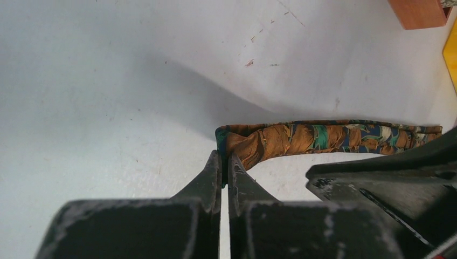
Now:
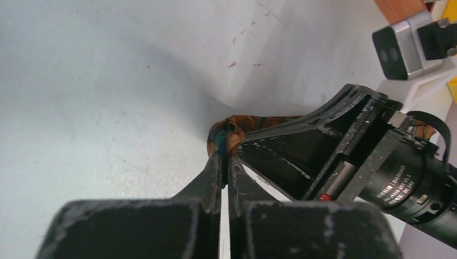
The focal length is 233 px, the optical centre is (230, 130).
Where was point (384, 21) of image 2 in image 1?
[399, 25]
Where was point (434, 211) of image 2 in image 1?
out of view
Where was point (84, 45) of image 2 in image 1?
[101, 36]
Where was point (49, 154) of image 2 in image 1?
[60, 150]
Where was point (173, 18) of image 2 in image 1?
[193, 12]
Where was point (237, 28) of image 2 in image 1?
[256, 26]
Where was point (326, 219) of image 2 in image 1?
on the gripper
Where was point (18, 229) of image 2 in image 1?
[24, 230]
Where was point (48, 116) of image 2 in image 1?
[60, 111]
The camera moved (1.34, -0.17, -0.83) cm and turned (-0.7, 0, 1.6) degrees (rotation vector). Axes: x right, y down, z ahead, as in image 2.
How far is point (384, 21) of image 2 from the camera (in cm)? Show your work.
Same point in image 1: (399, 25)
Lens distortion: small
Corrected for the turn = (399, 25) rotated by (0.7, 0, -1.6) degrees = (397, 17)
Shift in x = 397 − 384 = 13 px
Pixels from centre = 397 − 230 = 167 px
Depth = (focal length × move right − pixels from centre × move ahead) / shift = (233 × 1.34 − 167 × (-0.83)) / 13 = (312.22 − (-138.61)) / 13 = 450.83 / 13 = 34.7 cm
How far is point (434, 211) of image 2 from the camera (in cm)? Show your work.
Same point in image 1: out of view, so can't triangulate
Depth by eye ≈ 16.2 cm
